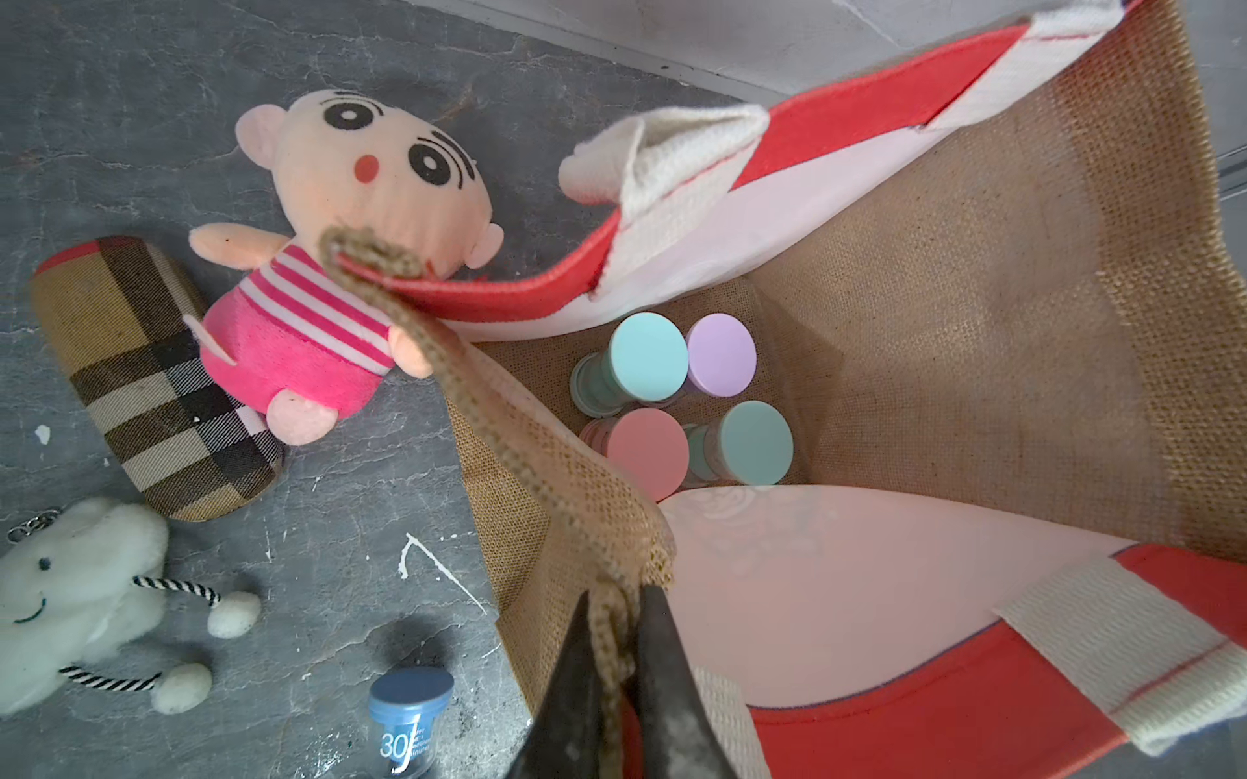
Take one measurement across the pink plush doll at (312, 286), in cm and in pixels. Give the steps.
Real size: about 16.8 cm
Edges: (248, 404), (407, 113)
Size in pixels = sqrt((407 - 248)^2 + (404 - 113)^2) = 332 px
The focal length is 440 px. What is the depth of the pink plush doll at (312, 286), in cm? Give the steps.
Distance = focal length * real size / size in pixels = 440 * 16.8 / 332 = 22.3 cm
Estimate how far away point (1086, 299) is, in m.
0.16
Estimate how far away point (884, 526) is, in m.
0.22
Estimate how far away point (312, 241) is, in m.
0.23
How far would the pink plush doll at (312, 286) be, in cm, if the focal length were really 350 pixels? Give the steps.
Distance = focal length * real size / size in pixels = 350 * 16.8 / 332 = 17.7 cm
